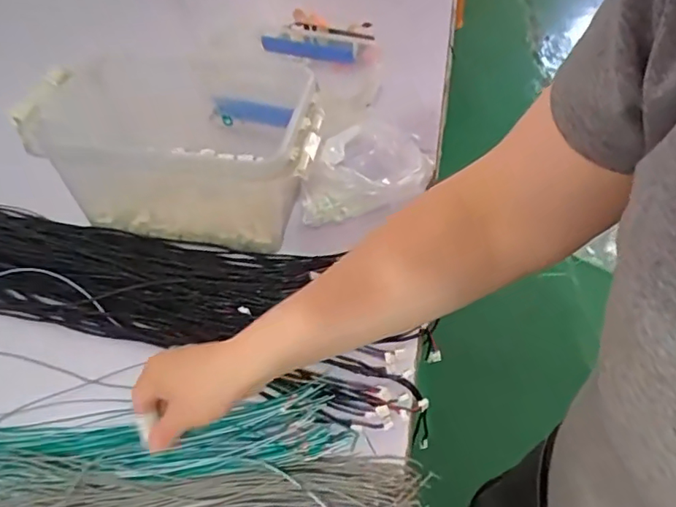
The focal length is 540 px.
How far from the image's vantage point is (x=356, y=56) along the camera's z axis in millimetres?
809

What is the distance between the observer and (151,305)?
531 mm

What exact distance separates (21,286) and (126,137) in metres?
0.21

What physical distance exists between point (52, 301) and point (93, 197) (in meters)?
0.12

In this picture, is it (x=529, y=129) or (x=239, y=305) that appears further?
(x=239, y=305)

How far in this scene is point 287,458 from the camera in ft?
1.45

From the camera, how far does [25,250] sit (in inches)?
21.48

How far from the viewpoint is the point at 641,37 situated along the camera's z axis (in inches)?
8.28

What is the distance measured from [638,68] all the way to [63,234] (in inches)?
21.65

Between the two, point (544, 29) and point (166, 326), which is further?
point (544, 29)

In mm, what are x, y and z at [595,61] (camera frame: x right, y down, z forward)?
(115, -86, 241)

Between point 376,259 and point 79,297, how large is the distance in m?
0.33

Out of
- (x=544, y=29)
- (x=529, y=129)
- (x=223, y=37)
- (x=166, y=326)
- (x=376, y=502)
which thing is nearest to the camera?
(x=529, y=129)

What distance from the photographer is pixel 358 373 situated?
0.51m

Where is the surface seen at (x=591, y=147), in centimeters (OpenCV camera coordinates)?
(12.1, -5.0, 25.6)

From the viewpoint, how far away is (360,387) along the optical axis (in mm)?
490

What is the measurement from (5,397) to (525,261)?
0.46 meters

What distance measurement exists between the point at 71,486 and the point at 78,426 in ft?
0.18

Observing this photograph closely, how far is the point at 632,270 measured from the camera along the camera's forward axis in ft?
0.69

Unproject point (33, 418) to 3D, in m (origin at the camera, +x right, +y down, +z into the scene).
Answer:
(-0.267, 0.145, 0.471)

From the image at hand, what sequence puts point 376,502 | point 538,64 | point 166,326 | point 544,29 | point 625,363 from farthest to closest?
point 544,29, point 538,64, point 166,326, point 376,502, point 625,363

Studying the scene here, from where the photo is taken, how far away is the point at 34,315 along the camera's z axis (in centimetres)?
53.5

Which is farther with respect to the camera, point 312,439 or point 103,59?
point 103,59
